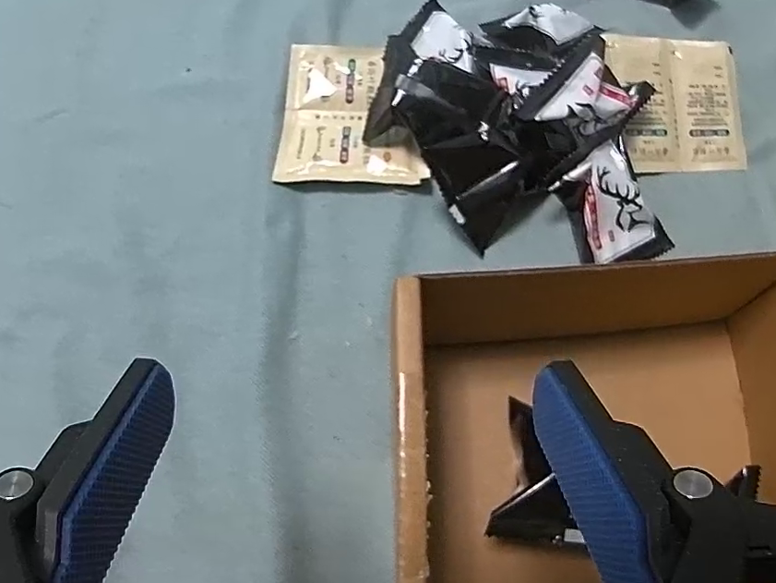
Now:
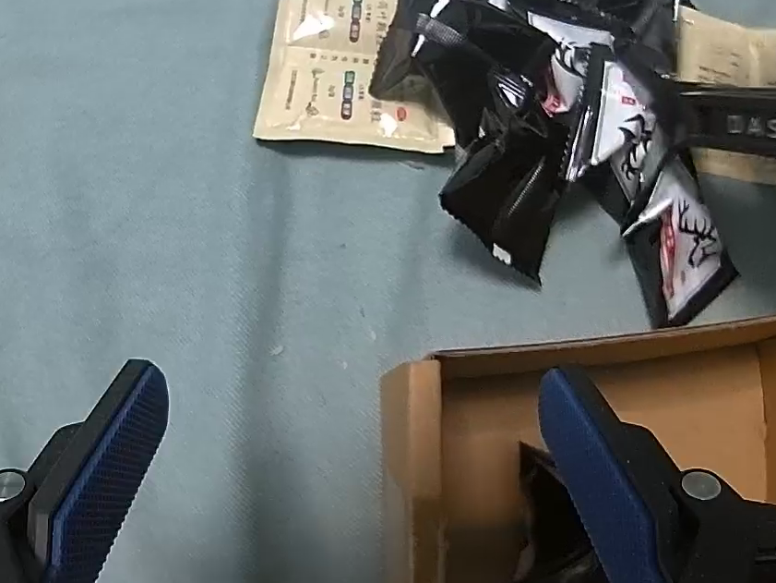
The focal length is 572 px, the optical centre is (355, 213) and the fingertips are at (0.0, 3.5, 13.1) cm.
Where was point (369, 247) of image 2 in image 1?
[366, 256]
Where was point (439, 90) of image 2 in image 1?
[416, 135]
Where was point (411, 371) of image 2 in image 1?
[397, 292]
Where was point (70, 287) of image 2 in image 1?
[130, 301]
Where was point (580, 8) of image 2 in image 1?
[534, 56]
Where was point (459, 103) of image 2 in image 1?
[431, 144]
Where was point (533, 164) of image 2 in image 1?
[491, 171]
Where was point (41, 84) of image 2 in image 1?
[99, 149]
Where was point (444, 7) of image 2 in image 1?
[418, 69]
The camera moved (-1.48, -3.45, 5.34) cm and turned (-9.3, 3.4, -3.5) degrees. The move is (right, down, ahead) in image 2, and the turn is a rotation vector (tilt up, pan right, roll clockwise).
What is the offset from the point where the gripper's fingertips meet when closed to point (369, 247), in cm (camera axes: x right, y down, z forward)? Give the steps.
In image 1: (366, 256)
Lens distortion: small
Without the rotation = (366, 256) rotated by (9.3, -3.4, 3.5) degrees = (332, 163)
Shift in y = 163 − 247 = -84 px
Pixels from centre = 163 − 213 = -50 px
Depth = (focal length × move down − pixels from centre × move ahead) ÷ shift = (572 × (-3.45) − (-50) × 5.34) ÷ (-84) = (-1973.4 − (-267)) ÷ (-84) = -1706.4 ÷ (-84) = 20.3 cm
Right of the camera = (x − centre x) × depth ÷ focal length = (369 − 355) × 20.3 ÷ 572 = 0.5 cm
Down from the camera = (y − centre y) × depth ÷ focal length = (247 − 213) × 20.3 ÷ 572 = 1.2 cm
Offset = (right, down, depth) − fingertips = (0.5, 1.2, 20.3) − (0.0, 3.5, 13.1) = (0.5, -2.3, 7.2) cm
If I closed now, would that point be between the fingertips? no
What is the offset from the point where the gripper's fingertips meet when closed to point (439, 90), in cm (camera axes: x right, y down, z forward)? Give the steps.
In image 1: (416, 135)
Lens distortion: small
Without the rotation = (416, 135) rotated by (9.3, -3.4, 3.5) degrees = (391, 41)
Shift in y = 41 − 90 = -49 px
Pixels from centre = 41 − 213 = -172 px
Depth = (focal length × move down − pixels from centre × move ahead) ÷ shift = (572 × (-3.45) − (-172) × 5.34) ÷ (-49) = (-1973.4 − (-918.48)) ÷ (-49) = -1054.92 ÷ (-49) = 21.5 cm
Right of the camera = (x − centre x) × depth ÷ focal length = (439 − 355) × 21.5 ÷ 572 = 3.2 cm
Down from the camera = (y − centre y) × depth ÷ focal length = (90 − 213) × 21.5 ÷ 572 = -4.6 cm
Offset = (right, down, depth) − fingertips = (3.2, -4.6, 21.5) − (0.0, 3.5, 13.1) = (3.2, -8.1, 8.4) cm
If I closed now, would that point be between the fingertips? no
